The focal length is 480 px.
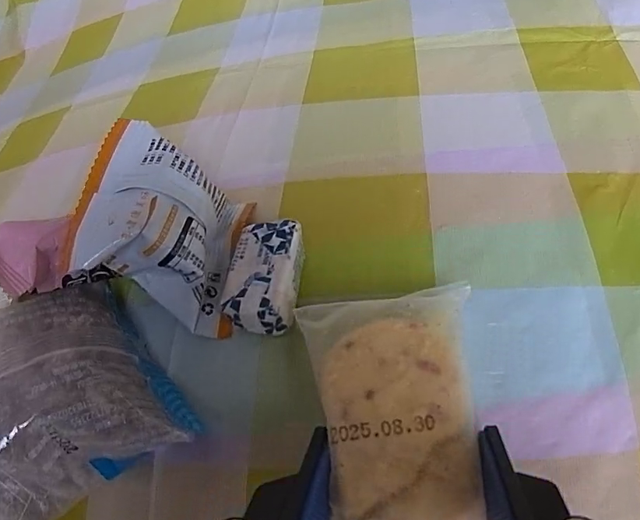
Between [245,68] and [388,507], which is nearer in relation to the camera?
[388,507]

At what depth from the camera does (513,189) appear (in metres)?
0.173

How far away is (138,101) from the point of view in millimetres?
270

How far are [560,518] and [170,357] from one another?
0.128 metres

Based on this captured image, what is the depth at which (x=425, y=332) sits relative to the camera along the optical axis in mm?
120

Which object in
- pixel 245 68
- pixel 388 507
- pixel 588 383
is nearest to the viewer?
pixel 388 507

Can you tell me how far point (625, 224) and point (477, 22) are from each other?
6.15 inches

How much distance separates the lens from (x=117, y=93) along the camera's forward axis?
0.931 feet

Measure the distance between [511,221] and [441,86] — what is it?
91mm

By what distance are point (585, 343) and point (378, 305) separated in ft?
0.219

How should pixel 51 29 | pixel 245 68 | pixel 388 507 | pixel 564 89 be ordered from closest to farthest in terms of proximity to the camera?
pixel 388 507 → pixel 564 89 → pixel 245 68 → pixel 51 29

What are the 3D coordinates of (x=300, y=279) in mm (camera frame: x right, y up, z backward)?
(-7, -7, -164)

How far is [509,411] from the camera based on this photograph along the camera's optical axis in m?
0.123

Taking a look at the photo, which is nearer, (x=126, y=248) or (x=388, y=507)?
(x=388, y=507)

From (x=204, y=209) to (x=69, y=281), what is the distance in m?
0.051

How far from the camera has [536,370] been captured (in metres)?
0.129

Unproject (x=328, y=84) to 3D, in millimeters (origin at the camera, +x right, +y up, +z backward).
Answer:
(2, 91, -237)

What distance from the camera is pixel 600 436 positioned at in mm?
112

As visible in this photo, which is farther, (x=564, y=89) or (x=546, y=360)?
(x=564, y=89)

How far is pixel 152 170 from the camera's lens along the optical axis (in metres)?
0.150

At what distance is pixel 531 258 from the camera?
153mm

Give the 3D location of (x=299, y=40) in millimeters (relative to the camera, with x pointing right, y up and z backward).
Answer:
(-17, 133, -271)

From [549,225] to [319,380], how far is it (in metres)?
0.101
